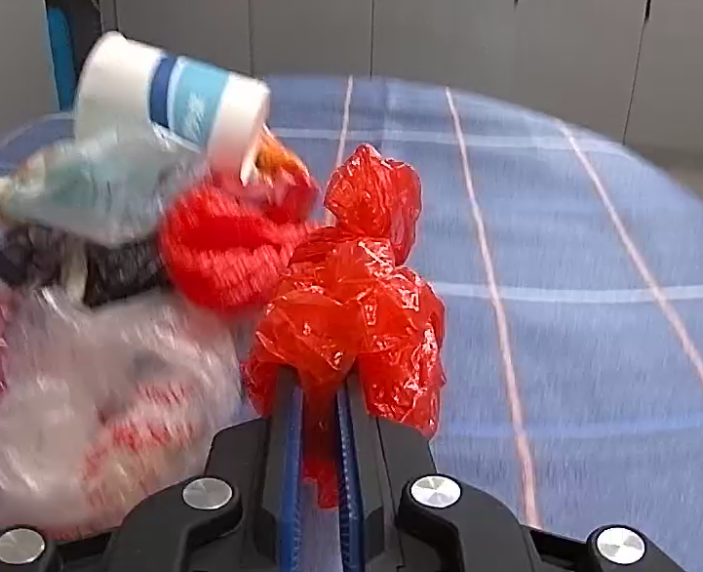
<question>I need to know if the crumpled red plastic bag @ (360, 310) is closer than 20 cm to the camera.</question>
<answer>Yep.</answer>
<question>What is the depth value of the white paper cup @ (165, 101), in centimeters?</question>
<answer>25.9 cm.</answer>
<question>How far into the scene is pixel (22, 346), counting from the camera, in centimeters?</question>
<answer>16.4 cm.</answer>
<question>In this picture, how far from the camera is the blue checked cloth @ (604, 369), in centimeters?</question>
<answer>24.3 cm.</answer>
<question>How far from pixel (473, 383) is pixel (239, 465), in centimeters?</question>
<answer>16.7 cm.</answer>
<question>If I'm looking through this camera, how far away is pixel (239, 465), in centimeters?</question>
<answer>8.9 cm.</answer>
